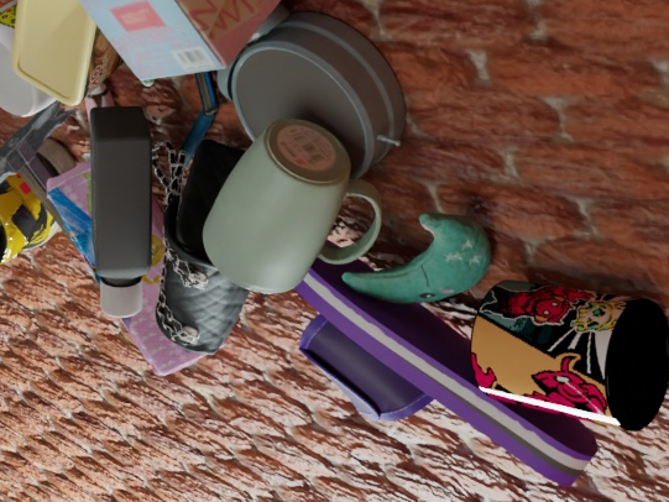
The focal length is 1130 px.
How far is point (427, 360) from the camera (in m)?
0.797
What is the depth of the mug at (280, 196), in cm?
78.1
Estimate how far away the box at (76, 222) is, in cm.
106.4
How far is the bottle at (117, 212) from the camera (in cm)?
95.8
